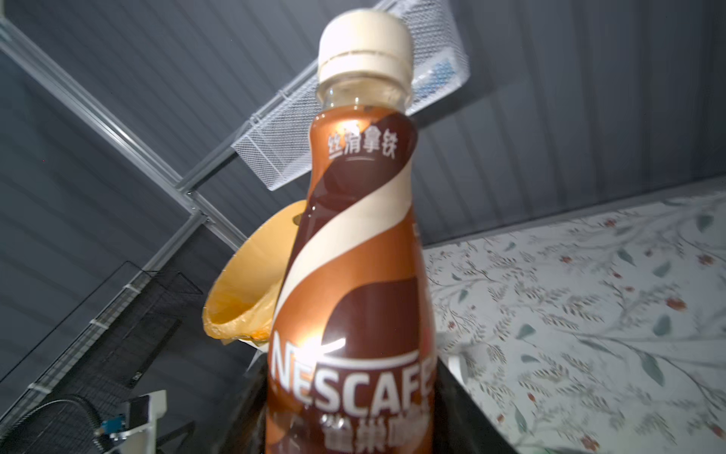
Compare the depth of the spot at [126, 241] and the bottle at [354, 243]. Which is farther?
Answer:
spot at [126, 241]
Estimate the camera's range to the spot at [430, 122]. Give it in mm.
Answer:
463
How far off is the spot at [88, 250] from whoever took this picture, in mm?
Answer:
605
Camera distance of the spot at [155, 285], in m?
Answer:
0.683
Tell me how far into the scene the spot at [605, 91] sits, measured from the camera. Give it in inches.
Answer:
14.5
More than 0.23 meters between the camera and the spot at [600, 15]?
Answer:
yes
